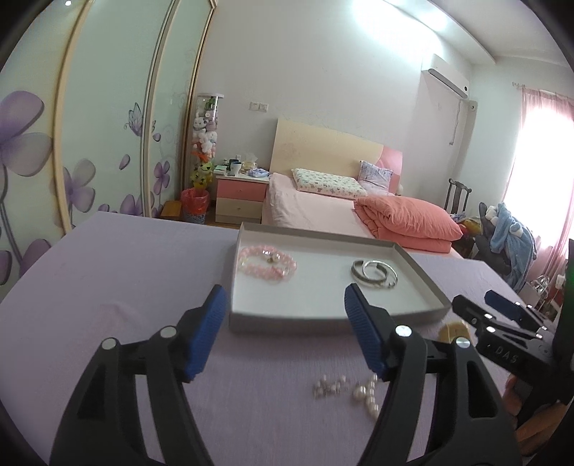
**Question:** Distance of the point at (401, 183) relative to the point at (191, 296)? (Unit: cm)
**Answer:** ~277.8 centimeters

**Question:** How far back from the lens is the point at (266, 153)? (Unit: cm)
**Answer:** ~208.5 centimeters

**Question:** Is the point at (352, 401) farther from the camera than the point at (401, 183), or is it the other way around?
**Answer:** the point at (401, 183)

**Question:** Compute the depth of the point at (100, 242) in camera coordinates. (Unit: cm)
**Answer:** ~28.2 centimeters

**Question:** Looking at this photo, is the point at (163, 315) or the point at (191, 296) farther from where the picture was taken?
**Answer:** the point at (191, 296)

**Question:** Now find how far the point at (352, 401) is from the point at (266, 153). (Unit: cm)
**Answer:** ~216.9 centimeters

